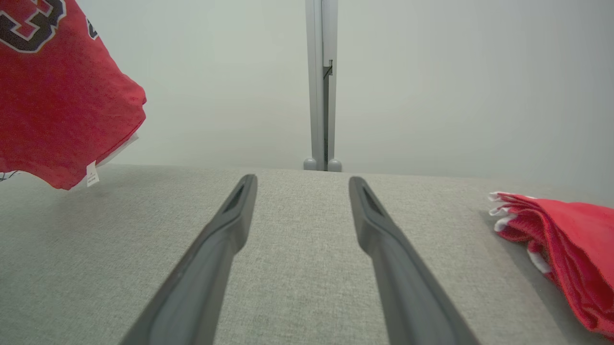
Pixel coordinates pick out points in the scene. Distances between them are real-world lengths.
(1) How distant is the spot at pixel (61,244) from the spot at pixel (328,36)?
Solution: Around 57.2cm.
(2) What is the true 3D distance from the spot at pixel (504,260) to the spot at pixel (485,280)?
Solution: Around 3.5cm.
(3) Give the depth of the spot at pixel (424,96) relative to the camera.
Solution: Around 54.0cm.
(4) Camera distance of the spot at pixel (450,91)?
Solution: Around 52.4cm.
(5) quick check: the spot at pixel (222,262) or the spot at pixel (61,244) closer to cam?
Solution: The spot at pixel (222,262).
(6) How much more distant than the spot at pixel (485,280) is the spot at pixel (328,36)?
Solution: Around 33.6cm.
